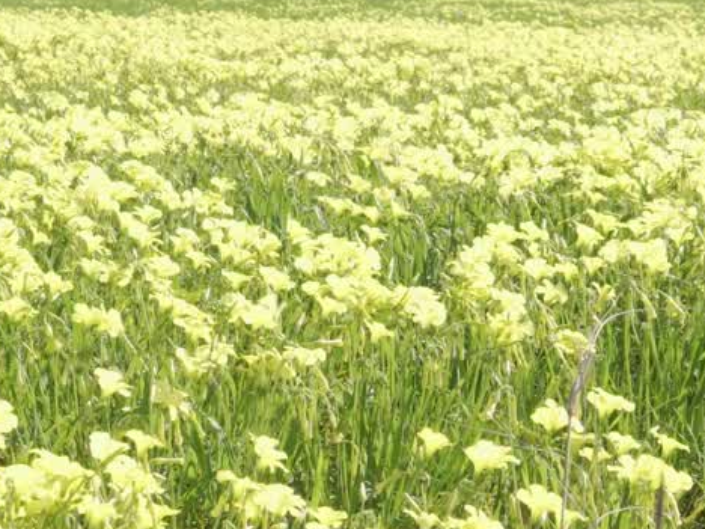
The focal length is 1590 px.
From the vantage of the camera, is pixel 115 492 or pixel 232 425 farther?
pixel 232 425

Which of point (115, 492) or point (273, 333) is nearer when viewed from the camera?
point (115, 492)

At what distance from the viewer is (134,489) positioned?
8.88 ft

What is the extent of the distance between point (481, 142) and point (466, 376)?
4064mm

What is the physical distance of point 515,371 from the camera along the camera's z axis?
435 centimetres

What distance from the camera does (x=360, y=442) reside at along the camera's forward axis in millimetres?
3872

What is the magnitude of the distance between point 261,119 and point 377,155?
1.92m

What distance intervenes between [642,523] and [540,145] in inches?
170

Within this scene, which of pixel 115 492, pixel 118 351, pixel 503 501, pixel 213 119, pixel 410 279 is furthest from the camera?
pixel 213 119

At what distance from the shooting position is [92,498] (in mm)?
2705

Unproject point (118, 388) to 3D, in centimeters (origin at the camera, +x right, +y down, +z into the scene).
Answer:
(-53, 28, 354)

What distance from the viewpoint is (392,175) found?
6.24m

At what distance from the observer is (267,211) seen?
699 cm

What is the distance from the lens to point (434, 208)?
6.88m

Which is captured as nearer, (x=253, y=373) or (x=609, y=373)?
(x=253, y=373)

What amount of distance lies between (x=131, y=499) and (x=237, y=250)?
2049 millimetres

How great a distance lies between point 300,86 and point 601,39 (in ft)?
24.9

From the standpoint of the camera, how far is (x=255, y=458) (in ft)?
12.1

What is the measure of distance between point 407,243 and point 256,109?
4193mm

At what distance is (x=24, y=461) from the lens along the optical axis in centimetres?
366

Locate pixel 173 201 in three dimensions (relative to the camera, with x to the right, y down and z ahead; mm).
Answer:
(-671, -238, 5934)

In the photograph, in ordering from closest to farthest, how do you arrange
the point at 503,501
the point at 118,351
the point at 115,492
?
the point at 115,492 → the point at 503,501 → the point at 118,351

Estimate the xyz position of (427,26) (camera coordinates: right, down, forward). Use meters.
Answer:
(1.10, -3.55, 23.93)
